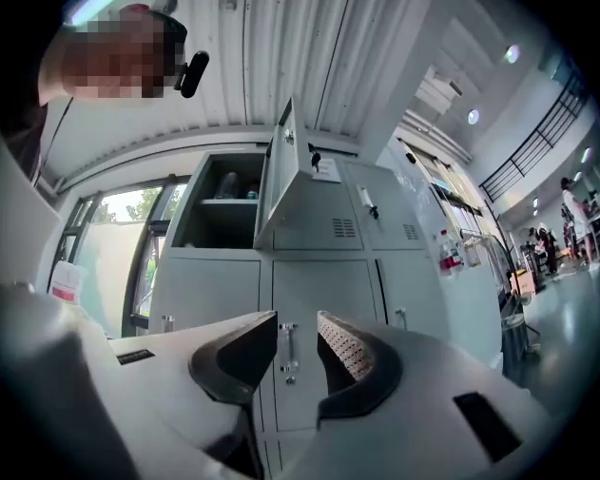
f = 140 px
1. Depth to the point at x=360, y=325, please. [centimeters] Just the number.
7.4
2. What distance is there between the point at x=216, y=287 and the point at x=171, y=204 (centimeters)? Just the number.
151.1
3. Which object has the greater depth, the point at x=404, y=124 or the point at x=174, y=252?
point at x=404, y=124
4. What is the depth value of the point at x=342, y=178 (centimeters)? Just the number.
52.9
5. Say how far the point at x=174, y=252 is from the point at x=190, y=222. [centimeters] Just the number.
13.1
6. quick q: the point at x=216, y=287 farther from cam than the point at x=171, y=204?
No
7. What's the distance to the point at x=190, y=222 from the camera position (centimeters)? Just the number.
40.7
